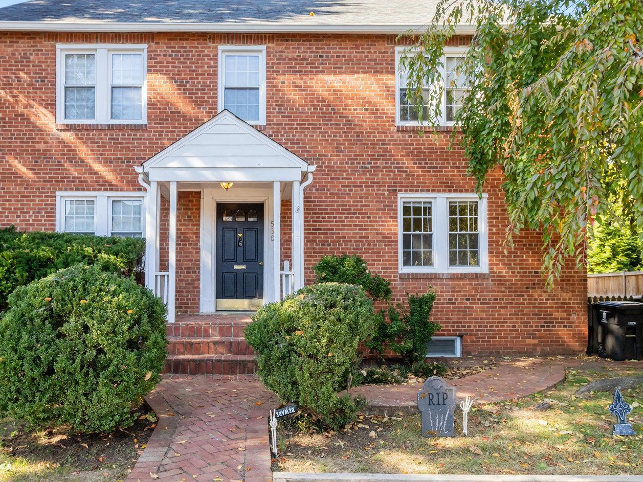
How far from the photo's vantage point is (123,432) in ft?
15.0

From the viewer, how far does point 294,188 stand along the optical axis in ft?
26.6

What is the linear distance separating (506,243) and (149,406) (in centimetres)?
684

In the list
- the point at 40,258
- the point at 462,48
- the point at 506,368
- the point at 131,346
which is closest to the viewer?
the point at 131,346

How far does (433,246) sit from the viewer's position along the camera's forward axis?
9747 mm

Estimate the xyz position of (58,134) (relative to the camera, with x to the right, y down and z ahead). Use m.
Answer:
(-5.14, -2.09, 8.73)

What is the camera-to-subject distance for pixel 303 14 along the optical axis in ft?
33.9

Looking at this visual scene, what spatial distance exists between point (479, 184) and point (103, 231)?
6896mm

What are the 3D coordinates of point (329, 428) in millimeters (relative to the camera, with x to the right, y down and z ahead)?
(57, 1921, 4921)

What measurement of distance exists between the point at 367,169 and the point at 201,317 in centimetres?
427

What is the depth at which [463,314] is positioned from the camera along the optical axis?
958 cm

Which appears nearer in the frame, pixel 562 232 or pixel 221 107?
pixel 562 232

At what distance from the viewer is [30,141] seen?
28.3 feet

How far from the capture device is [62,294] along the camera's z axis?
416 cm

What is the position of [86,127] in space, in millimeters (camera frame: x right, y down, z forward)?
(-4604, -2227, 8836)

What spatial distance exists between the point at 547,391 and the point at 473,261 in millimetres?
3395

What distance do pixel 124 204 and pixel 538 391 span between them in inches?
301

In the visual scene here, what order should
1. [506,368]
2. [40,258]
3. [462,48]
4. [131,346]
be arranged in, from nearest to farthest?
[131,346] < [40,258] < [506,368] < [462,48]

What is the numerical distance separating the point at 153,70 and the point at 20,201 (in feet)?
11.9

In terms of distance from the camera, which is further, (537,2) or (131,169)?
(131,169)

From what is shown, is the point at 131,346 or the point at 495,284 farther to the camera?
the point at 495,284

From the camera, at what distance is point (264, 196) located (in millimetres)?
9443

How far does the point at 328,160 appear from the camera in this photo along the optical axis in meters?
9.42
